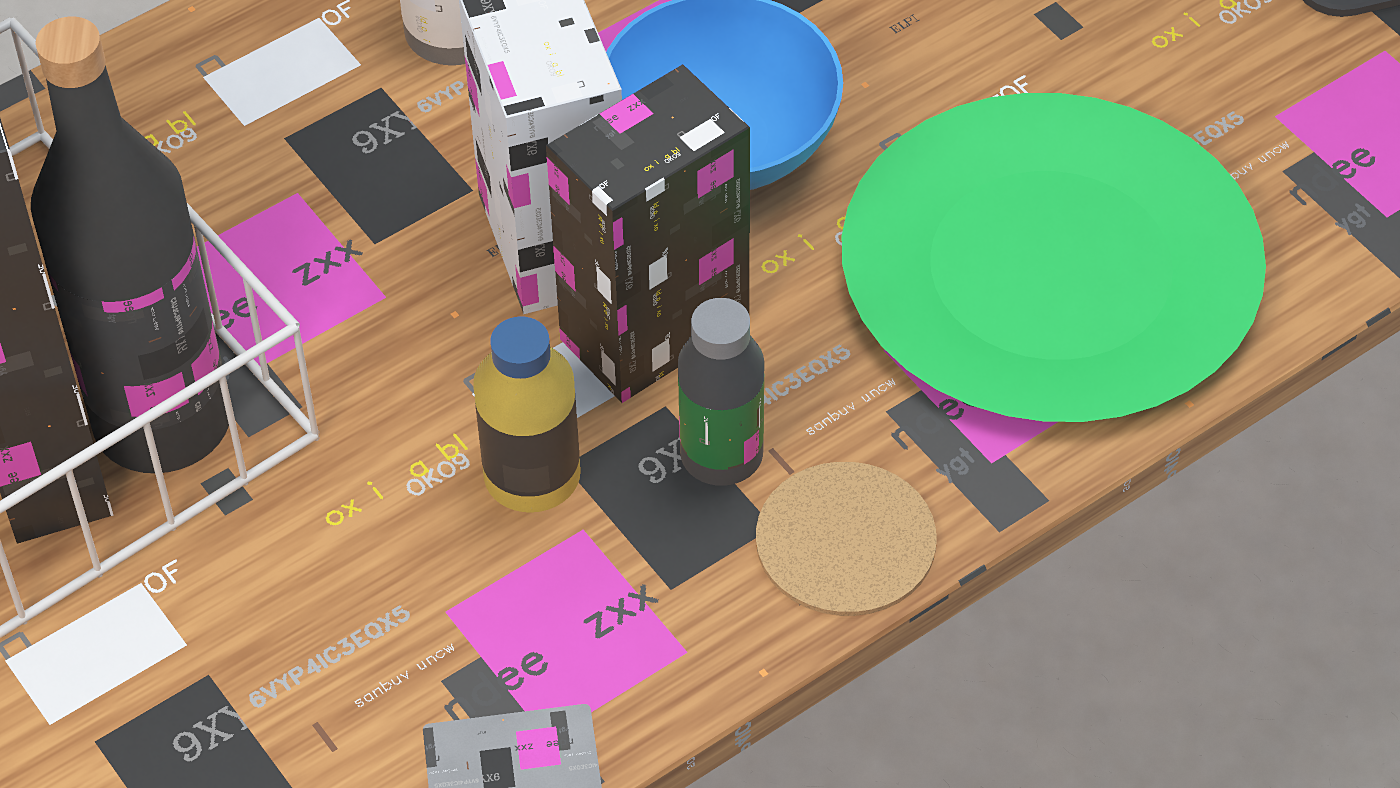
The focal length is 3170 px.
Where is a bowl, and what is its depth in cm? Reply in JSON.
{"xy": [743, 70], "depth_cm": 186.0}
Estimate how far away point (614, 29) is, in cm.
189.6
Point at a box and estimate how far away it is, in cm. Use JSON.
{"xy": [648, 226], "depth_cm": 162.9}
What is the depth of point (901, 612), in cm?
164.9
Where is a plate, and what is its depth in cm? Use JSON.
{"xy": [1053, 257], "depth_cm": 178.3}
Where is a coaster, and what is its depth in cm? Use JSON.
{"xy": [846, 538], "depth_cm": 167.2}
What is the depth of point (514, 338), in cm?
161.0
